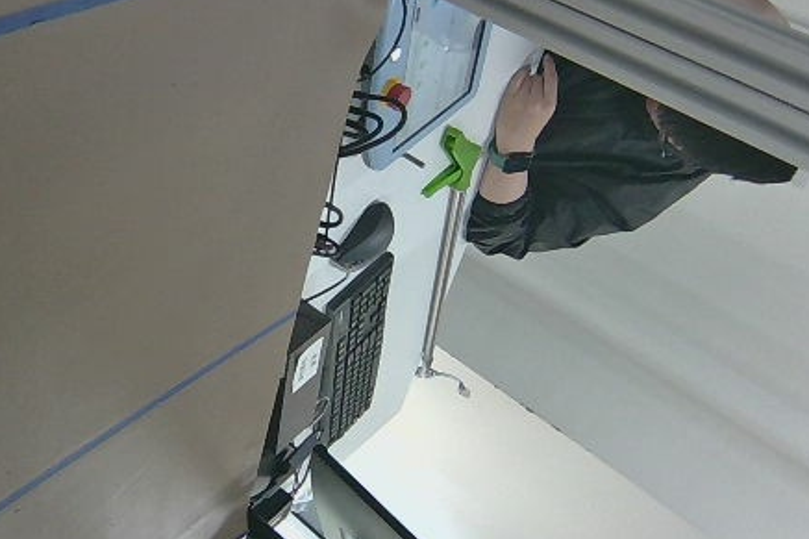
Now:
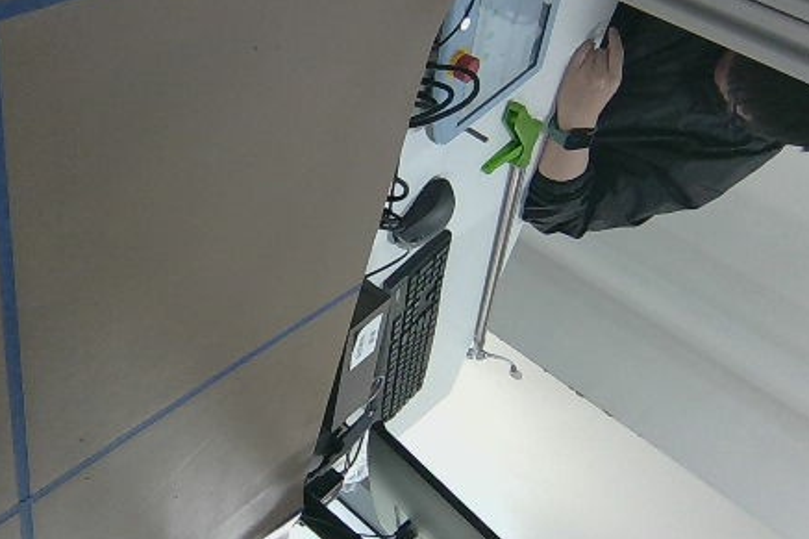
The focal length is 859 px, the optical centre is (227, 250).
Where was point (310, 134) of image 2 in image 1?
[234, 166]
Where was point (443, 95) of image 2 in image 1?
[373, 125]
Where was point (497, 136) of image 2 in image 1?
[435, 160]
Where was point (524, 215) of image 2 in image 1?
[467, 236]
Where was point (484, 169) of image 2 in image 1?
[423, 192]
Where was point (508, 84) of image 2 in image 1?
[444, 110]
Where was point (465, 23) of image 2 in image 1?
[395, 53]
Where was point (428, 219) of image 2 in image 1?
[368, 243]
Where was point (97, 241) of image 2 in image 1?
[15, 277]
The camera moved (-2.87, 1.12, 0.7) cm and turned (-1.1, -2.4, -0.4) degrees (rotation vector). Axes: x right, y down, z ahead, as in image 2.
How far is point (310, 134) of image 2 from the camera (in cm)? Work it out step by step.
Match in image 1: (234, 166)
Lens distortion: small
Without the rotation = (234, 166) rotated by (1.1, 2.4, 0.4) degrees = (271, 149)
Disparity in x = 271 - 310 = -39 px
Pixels from centre = 271 - 227 = 44 px
Depth = (focal length * move right - pixels from centre * move ahead) / disparity = (859 * (-2.87) - 44 * 0.7) / (-39) = (-2465.33 - 30.8) / (-39) = -2496.13 / (-39) = 64.0 cm
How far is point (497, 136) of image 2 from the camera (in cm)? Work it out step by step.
Match in image 1: (435, 160)
Lens distortion: small
Without the rotation = (435, 160) rotated by (1.1, 2.4, 0.4) degrees = (475, 144)
Disparity in x = 475 - 497 = -22 px
Pixels from centre = 475 - 227 = 248 px
Depth = (focal length * move right - pixels from centre * move ahead) / disparity = (859 * (-2.87) - 248 * 0.7) / (-22) = (-2465.33 - 173.6) / (-22) = -2638.93 / (-22) = 120.0 cm
